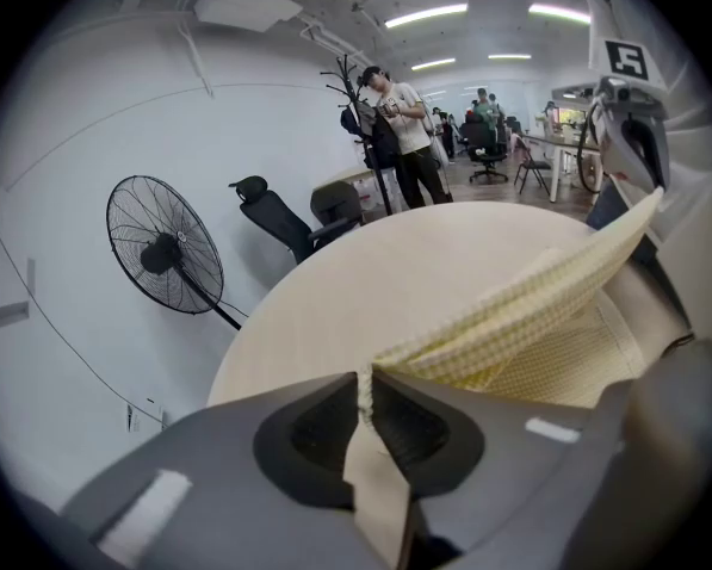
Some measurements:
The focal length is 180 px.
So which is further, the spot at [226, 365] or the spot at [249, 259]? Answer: the spot at [249, 259]
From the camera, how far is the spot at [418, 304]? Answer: 28.7cm
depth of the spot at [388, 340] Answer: 25.9cm
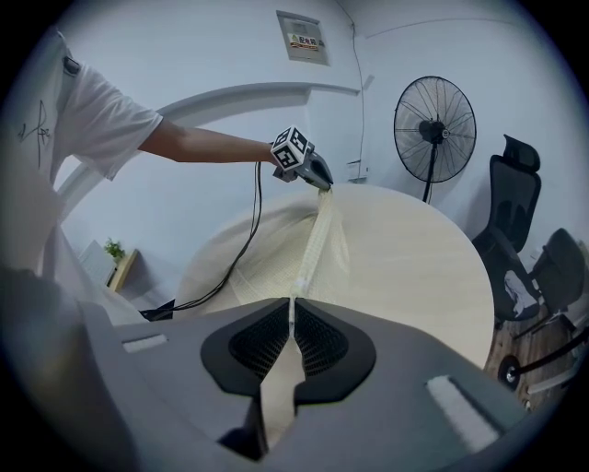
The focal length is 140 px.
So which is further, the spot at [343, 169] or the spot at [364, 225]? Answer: the spot at [343, 169]
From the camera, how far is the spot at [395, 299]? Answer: 22.5cm
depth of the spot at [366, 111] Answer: 111.0cm
